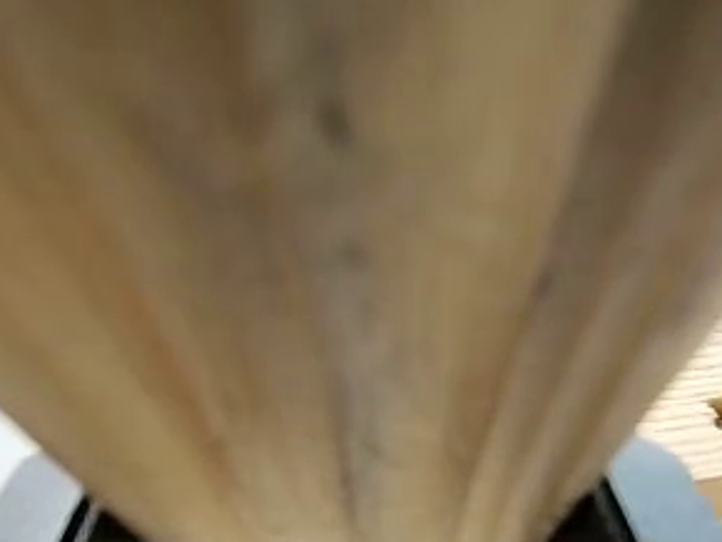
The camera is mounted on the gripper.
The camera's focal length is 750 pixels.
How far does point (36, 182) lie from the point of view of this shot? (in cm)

4.9

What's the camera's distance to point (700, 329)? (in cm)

6.0

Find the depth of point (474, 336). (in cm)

5.5

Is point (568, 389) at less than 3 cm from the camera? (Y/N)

N.

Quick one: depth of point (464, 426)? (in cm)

6.1

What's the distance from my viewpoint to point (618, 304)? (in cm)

5.5

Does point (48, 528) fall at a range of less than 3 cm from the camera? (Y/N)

N.

